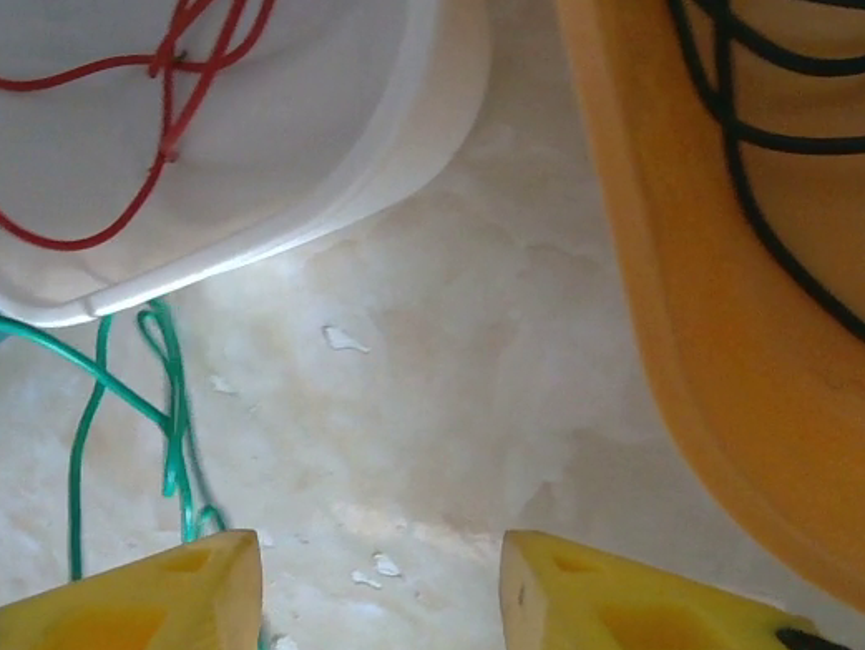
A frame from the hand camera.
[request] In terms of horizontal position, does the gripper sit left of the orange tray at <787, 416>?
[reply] Yes.
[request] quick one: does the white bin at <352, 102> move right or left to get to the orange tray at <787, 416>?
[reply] right
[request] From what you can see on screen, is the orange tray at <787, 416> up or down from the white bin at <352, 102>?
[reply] down
